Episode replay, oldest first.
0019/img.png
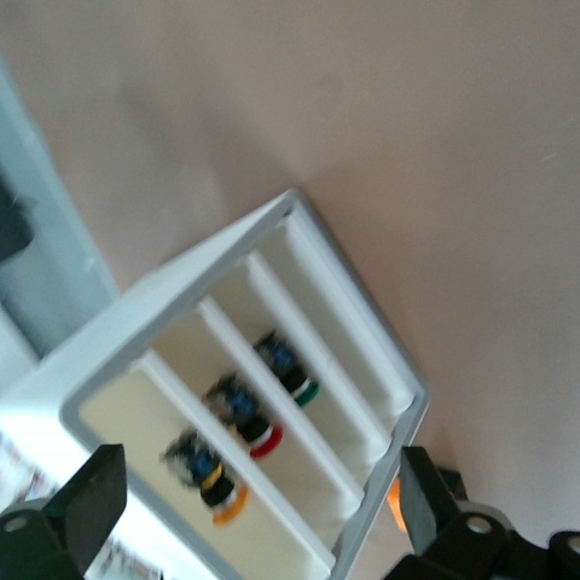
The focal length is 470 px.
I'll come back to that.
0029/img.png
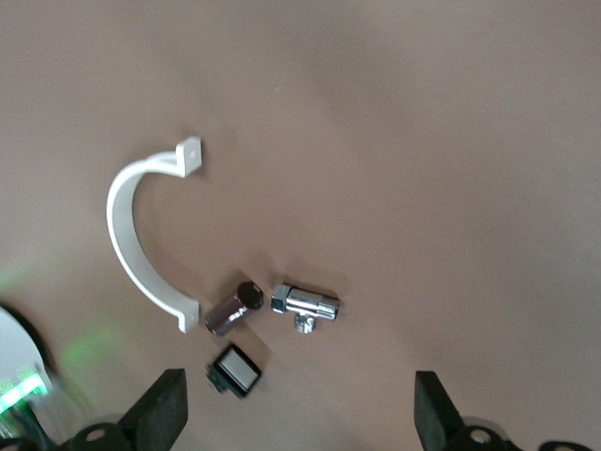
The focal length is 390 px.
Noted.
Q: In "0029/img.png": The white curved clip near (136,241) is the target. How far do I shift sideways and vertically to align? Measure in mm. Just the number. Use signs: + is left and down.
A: [+185, -45]
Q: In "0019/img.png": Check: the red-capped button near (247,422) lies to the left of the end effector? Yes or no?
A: yes
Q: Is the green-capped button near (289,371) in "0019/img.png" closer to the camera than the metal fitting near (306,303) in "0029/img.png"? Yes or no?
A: no
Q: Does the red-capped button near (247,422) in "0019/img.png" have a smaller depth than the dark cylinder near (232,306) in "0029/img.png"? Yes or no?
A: no
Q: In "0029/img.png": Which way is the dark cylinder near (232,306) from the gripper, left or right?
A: left
